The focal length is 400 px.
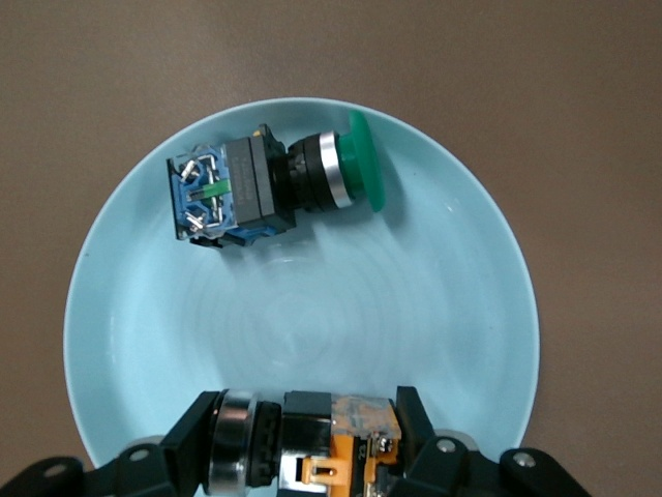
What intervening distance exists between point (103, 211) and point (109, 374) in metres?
0.070

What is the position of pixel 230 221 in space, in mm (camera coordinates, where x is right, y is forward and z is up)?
(-39, 149, 12)

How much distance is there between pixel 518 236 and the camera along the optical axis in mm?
161

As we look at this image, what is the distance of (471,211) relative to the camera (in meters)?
0.155

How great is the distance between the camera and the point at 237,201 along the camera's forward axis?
0.482ft

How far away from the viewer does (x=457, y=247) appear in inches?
6.34

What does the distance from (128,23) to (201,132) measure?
84mm

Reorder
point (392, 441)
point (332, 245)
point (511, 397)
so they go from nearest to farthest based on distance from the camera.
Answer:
point (392, 441) → point (511, 397) → point (332, 245)

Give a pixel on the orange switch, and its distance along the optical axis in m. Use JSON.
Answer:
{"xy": [309, 440], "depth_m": 0.124}

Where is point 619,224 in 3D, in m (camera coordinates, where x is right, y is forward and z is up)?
(0.112, 0.157, 0.011)

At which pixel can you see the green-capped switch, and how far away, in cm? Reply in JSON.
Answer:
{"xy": [269, 186], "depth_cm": 14.6}

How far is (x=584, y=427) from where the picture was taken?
0.499 feet

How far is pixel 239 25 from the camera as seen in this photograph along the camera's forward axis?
0.187 m

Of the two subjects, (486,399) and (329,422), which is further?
(486,399)

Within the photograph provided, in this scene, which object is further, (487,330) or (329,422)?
(487,330)

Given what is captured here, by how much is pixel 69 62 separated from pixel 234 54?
0.283 ft

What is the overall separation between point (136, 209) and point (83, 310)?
0.048m

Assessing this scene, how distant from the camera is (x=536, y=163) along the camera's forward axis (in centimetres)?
16.3

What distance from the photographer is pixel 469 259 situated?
0.159m
